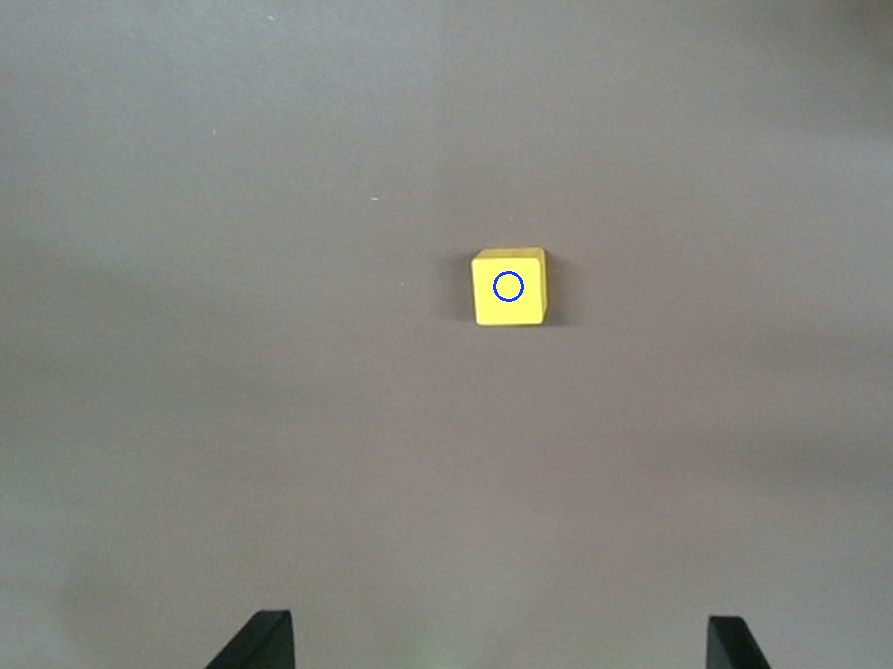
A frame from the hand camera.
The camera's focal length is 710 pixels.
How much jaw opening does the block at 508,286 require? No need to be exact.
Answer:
About 5 cm.
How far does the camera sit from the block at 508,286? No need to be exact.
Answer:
About 52 cm.
